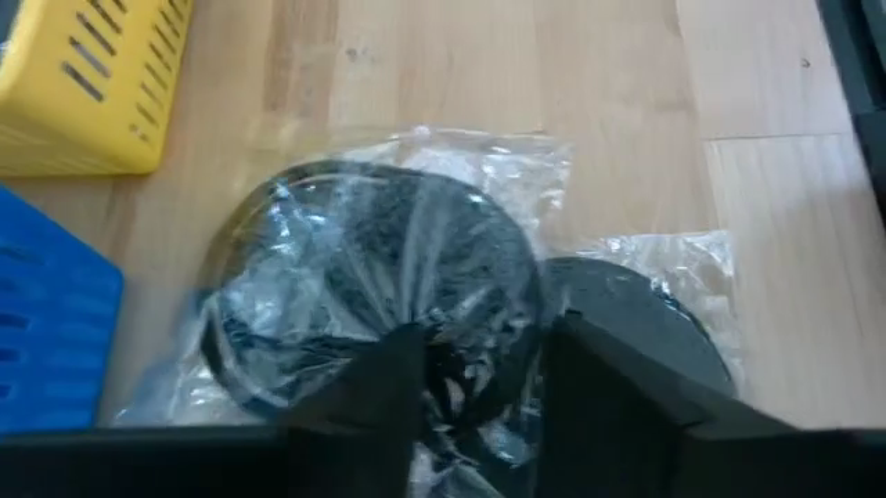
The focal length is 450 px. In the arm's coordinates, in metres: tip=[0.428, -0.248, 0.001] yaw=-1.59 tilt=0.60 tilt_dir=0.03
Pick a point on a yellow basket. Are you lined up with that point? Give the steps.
Yellow basket: pixel (90, 62)
Where the gripper would land if lowered vertically: (488, 331)
Offset right in the image ≈ -0.094 m
Offset up in the image ≈ 0.062 m
Image right, in the arm's axes = (cos(yaw), sin(yaw)) = (cos(-1.59), sin(-1.59)) = (-0.019, -1.000)
Image up, in the arm's axes = (-sin(yaw), cos(yaw)) = (1.000, -0.019)
Move = offset right × image right + offset up × image up = -0.094 × (-0.019, -1.000) + 0.062 × (1.000, -0.019) = (0.064, 0.093) m
Target = tip + move = (0.428, -0.248) + (0.064, 0.093) = (0.492, -0.155) m
Length of the move = √(0.064² + 0.093²) = 0.113 m
Lined up (within 0.02 m)? 0.113 ≥ 0.02, so no
